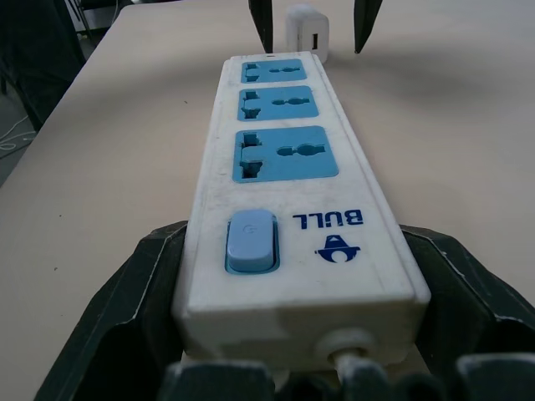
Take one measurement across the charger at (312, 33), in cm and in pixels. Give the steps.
Real size ≈ 3.2 cm
Edge pixels: (286, 33), (328, 33)
Size in the image = 328 - 286 = 42 px
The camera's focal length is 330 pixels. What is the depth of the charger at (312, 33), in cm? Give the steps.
Depth = focal length × real size / size in the image = 330 × 3.2 / 42 = 25.1 cm
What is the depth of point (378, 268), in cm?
6.9
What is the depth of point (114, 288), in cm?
6.2
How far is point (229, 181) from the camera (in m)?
0.096
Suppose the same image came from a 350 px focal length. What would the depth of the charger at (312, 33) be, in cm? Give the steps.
Depth = focal length × real size / size in the image = 350 × 3.2 / 42 = 26.7 cm
